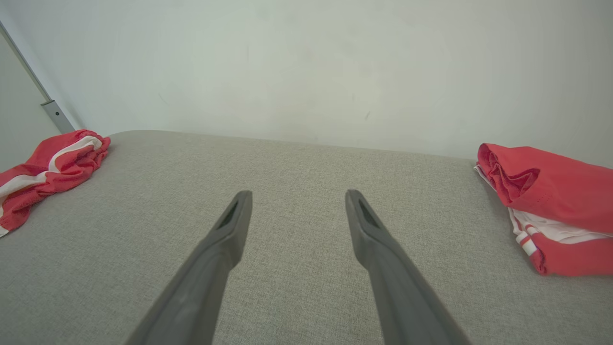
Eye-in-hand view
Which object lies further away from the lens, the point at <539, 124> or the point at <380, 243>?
the point at <539, 124>
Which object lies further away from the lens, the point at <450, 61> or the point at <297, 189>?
the point at <450, 61>
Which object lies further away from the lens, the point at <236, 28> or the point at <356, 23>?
the point at <236, 28>
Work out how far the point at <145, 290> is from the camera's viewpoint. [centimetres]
approx. 20.1 centimeters
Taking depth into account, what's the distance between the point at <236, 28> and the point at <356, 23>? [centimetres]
approx. 23.9 centimeters
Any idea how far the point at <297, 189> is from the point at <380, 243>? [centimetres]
approx. 21.5 centimeters
